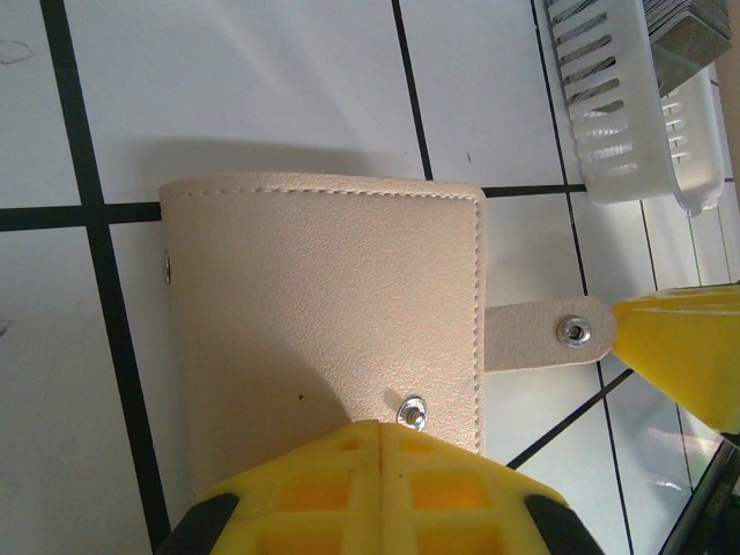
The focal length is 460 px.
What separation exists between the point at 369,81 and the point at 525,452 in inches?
5.60

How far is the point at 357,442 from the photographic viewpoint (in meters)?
0.081

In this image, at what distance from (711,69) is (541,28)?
0.375 m

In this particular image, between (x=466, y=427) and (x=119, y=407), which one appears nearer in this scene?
(x=119, y=407)

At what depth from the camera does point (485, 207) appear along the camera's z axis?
0.112 metres

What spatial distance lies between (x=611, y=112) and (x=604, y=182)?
0.032m

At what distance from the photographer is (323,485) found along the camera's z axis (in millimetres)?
71

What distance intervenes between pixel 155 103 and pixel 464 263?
3.01 inches

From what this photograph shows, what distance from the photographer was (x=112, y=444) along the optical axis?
0.084 metres

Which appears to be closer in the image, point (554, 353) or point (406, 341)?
point (406, 341)

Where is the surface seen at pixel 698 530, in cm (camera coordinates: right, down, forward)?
(20.4, 15.4, 27.9)

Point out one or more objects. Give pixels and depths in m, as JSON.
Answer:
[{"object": "snap stud", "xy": [411, 407], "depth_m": 0.100}]

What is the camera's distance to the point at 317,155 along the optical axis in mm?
123

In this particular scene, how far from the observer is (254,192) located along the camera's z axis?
8.1 centimetres

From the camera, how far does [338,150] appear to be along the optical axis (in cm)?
12.7

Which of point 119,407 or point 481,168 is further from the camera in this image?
point 481,168

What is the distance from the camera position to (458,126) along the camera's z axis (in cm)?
16.5

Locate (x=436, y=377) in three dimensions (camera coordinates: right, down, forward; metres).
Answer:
(0.016, 0.022, 0.104)
